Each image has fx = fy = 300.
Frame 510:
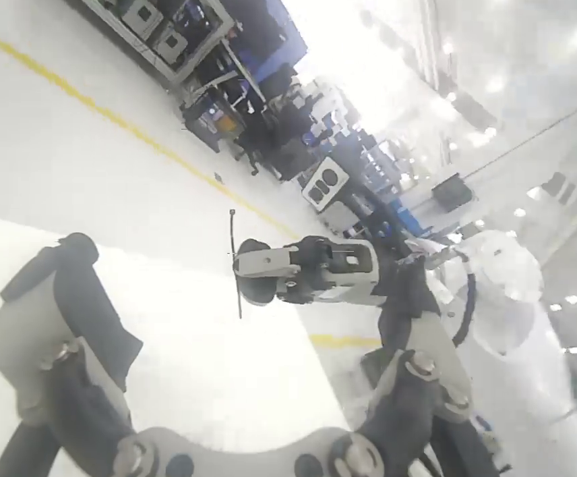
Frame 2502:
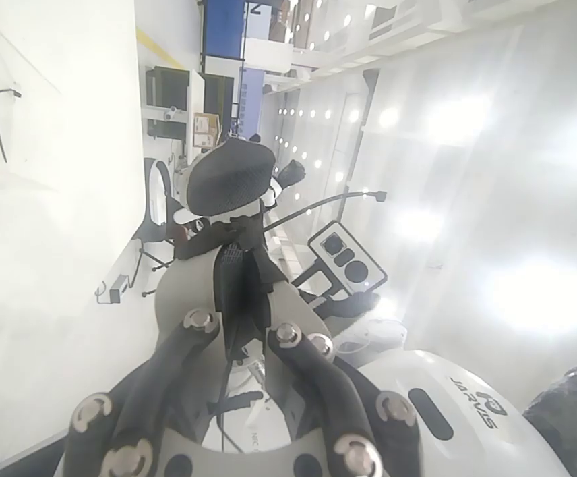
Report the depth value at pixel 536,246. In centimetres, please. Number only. 389
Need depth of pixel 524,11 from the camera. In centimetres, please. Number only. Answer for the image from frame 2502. 418
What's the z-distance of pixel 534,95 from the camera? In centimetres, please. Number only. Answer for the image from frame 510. 510
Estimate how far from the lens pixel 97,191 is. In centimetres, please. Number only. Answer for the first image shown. 141
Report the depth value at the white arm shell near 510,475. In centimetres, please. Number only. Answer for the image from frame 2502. 34
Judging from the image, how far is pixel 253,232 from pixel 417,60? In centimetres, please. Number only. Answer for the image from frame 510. 504
